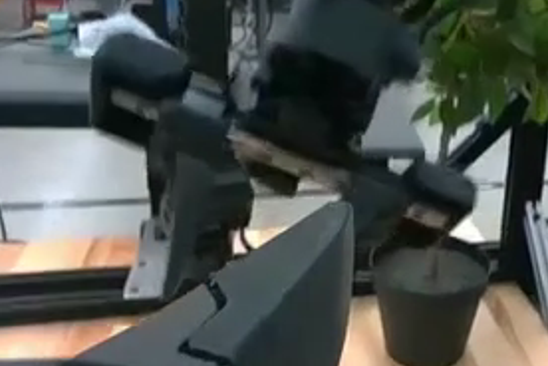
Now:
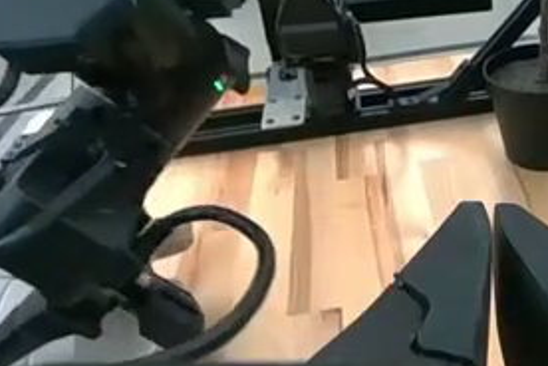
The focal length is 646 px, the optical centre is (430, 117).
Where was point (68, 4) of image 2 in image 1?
moved
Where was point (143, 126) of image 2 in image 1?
moved
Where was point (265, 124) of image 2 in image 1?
[127, 293]
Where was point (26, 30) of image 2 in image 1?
moved
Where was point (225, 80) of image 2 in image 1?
moved
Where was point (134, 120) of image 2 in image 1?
moved
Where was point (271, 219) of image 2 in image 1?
out of view
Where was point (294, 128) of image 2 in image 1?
[161, 298]
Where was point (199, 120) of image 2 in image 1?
moved
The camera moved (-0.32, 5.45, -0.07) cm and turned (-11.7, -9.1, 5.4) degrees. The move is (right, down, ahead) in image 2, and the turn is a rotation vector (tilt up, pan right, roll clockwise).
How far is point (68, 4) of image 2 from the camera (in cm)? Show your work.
In image 1: it moved, so can't triangulate
Estimated depth ≈ 23.7 cm
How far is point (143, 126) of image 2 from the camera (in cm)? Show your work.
In image 1: it moved, so can't triangulate
Estimated depth ≈ 29.7 cm
